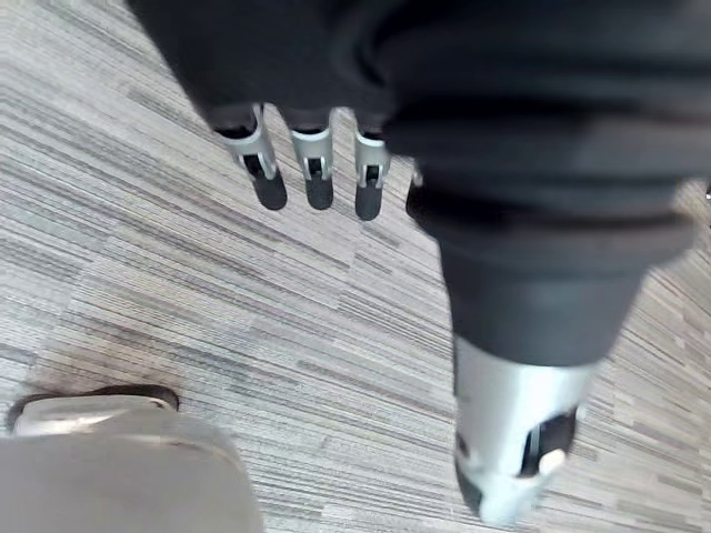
pixel (x=34, y=456) vs pixel (x=172, y=27) farther: pixel (x=34, y=456)
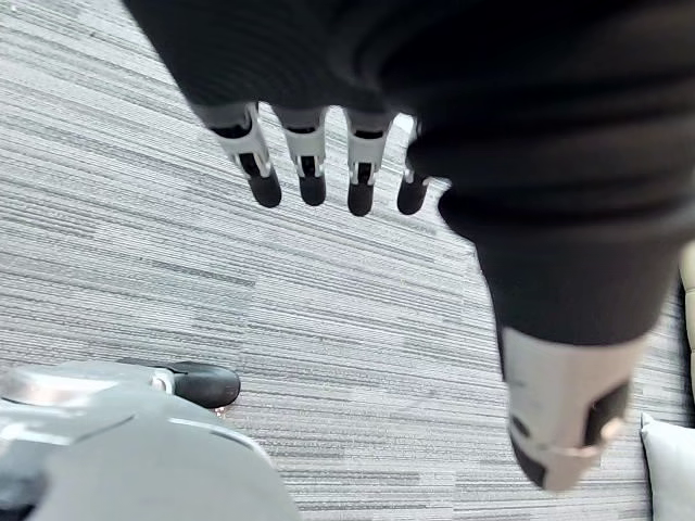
pixel (x=90, y=314) vs pixel (x=152, y=63) farther: pixel (x=152, y=63)
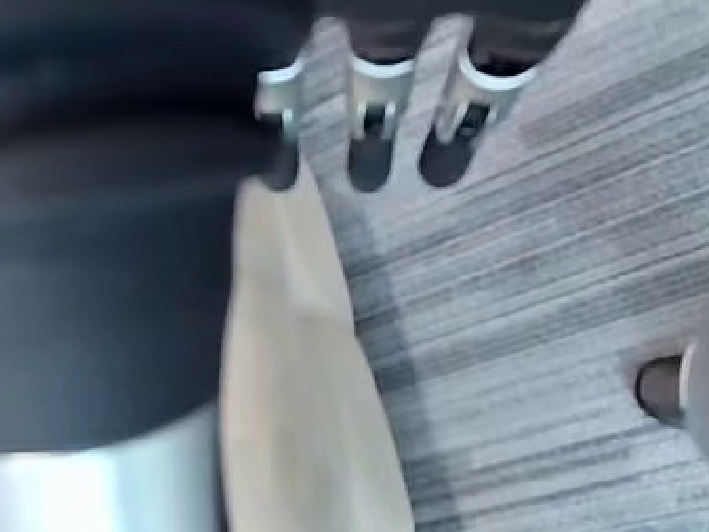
pixel (x=33, y=368) vs pixel (x=557, y=79) farther: pixel (x=557, y=79)
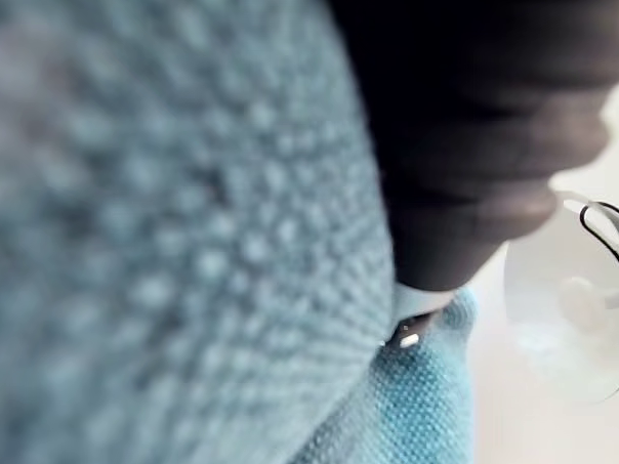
pixel (x=93, y=378) vs pixel (x=459, y=339) farther: pixel (x=459, y=339)
